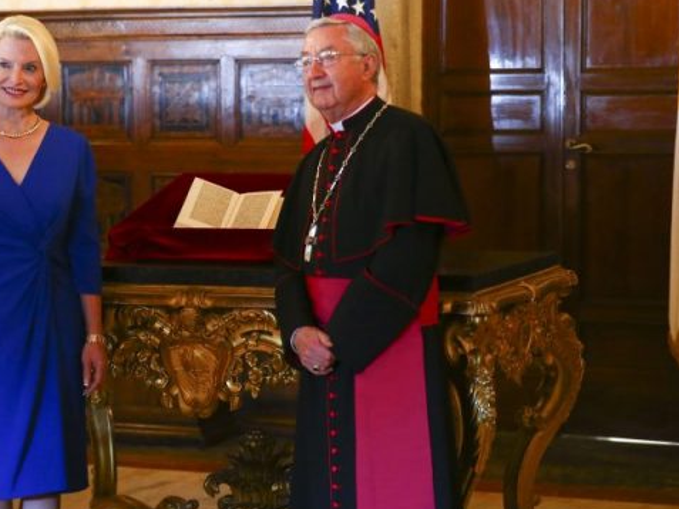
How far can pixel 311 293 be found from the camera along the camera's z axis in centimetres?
375

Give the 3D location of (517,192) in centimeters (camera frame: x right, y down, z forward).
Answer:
(96, -33, 777)

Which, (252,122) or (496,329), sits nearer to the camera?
(496,329)

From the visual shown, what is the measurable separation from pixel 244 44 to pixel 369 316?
14.7 ft

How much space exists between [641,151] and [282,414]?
235cm

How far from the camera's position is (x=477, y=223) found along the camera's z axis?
7837mm

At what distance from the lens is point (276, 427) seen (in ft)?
25.4

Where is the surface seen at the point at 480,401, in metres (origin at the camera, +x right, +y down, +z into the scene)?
(0.39, 0.41, 4.03)

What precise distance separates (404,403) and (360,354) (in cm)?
19

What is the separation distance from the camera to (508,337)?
14.0 feet

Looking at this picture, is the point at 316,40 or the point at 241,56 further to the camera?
the point at 241,56

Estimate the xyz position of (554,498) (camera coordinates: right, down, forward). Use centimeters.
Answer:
(94, 107, 633)

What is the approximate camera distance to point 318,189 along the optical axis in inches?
148

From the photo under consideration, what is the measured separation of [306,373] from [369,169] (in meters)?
0.56

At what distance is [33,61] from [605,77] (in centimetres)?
437

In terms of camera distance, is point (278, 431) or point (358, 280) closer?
point (358, 280)

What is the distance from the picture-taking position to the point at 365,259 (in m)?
3.64

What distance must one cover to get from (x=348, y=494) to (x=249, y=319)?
0.76 m

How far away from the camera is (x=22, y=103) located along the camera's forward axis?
3.78 m

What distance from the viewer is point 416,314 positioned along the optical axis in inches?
142

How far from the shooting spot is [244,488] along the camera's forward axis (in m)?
4.74
